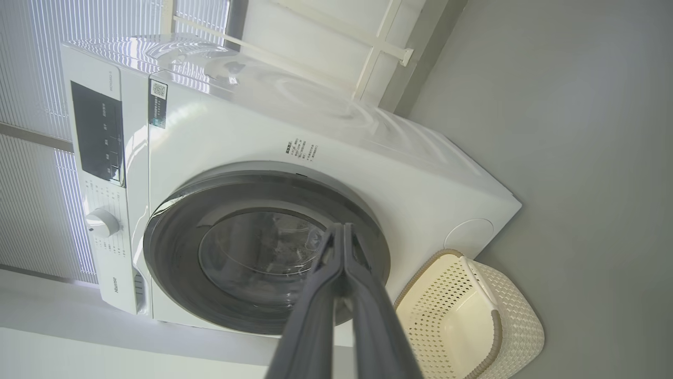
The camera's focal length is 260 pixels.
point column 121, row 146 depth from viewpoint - 39.7 centimeters
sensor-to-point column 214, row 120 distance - 38.5 centimeters
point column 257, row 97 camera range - 43.5 centimeters
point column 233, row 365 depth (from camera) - 169.5 centimeters
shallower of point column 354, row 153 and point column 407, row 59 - point column 354, row 153
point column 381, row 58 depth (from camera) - 119.6 centimeters
